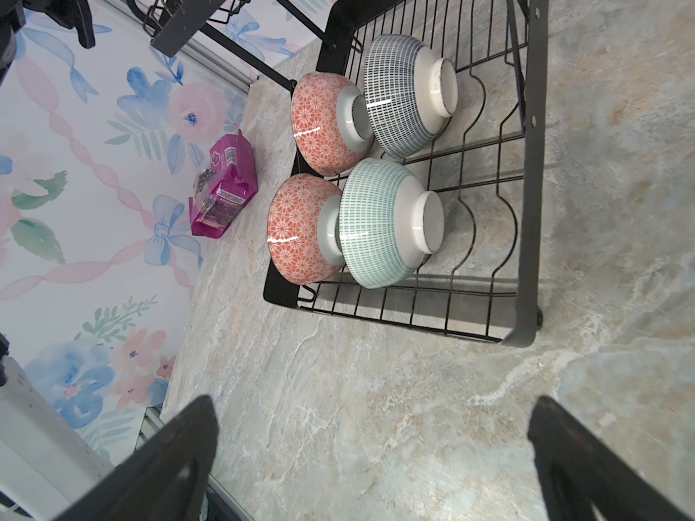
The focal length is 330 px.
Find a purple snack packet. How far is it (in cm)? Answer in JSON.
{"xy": [224, 185], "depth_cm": 60.0}
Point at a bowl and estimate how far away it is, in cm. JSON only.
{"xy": [389, 214], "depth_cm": 26.6}
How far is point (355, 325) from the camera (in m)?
0.385
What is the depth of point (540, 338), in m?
0.258
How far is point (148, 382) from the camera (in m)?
0.683
